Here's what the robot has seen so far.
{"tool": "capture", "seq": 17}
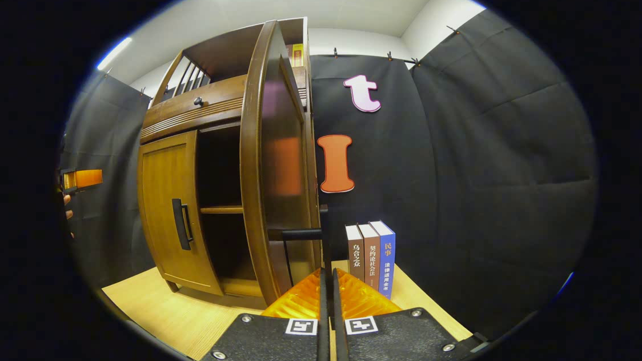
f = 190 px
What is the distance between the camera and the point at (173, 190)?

373 millimetres.

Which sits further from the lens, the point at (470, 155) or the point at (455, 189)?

The point at (455, 189).

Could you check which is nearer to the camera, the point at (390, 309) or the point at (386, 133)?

The point at (390, 309).

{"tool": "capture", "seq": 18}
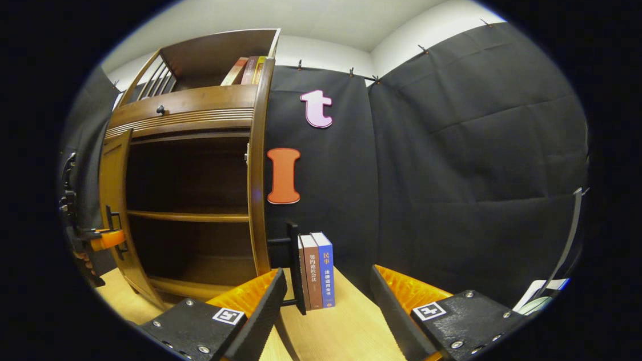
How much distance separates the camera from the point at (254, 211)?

129 millimetres.

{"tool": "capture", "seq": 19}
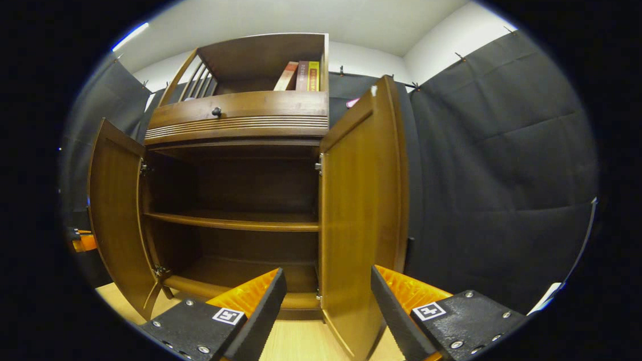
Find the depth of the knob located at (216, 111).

376 millimetres.

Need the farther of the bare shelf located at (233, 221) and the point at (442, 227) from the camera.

The point at (442, 227).

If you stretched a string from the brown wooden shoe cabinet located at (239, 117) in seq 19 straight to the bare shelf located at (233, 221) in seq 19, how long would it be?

298 millimetres.

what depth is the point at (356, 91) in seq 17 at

912 millimetres.

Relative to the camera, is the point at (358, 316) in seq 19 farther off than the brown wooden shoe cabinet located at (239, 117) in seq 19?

No.

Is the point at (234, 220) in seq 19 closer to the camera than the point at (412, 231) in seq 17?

Yes.

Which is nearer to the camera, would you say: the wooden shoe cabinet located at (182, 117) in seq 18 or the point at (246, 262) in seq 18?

The wooden shoe cabinet located at (182, 117) in seq 18.

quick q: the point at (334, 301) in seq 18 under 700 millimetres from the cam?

Yes.

